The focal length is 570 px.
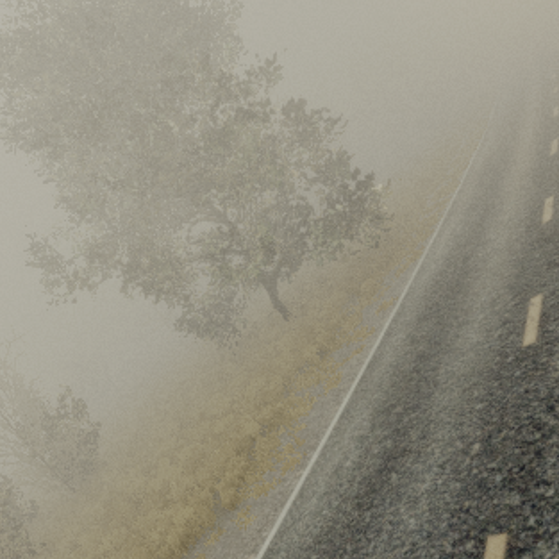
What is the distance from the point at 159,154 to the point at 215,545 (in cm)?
1273

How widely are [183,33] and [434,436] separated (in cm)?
1620

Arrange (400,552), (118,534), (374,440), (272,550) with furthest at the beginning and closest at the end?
1. (118,534)
2. (374,440)
3. (272,550)
4. (400,552)

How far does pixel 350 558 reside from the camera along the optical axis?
5.98 metres

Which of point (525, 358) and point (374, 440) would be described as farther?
point (374, 440)

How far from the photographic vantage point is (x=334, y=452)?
8.91m

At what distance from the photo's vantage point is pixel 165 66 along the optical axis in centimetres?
1797

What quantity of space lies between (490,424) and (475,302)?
424 centimetres

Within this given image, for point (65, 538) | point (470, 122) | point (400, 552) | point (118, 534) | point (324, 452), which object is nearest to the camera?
point (400, 552)

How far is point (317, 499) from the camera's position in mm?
7842

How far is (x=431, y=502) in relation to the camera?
19.7 ft

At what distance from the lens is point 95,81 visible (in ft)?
59.2

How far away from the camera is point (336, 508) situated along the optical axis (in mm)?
7221

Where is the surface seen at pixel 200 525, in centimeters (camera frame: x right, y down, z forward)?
(-151, 475, 1028)

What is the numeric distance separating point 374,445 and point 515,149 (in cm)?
1649

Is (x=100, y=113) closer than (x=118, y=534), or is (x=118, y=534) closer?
(x=118, y=534)

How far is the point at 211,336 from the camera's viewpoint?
2464cm

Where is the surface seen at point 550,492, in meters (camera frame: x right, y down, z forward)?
(2.36, 1.89, 5.09)

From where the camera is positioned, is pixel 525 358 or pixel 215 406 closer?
pixel 525 358

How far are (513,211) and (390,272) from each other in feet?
17.1

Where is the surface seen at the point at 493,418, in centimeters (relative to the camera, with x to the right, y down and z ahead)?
(244, 165, 675)

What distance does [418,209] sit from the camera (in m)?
25.6
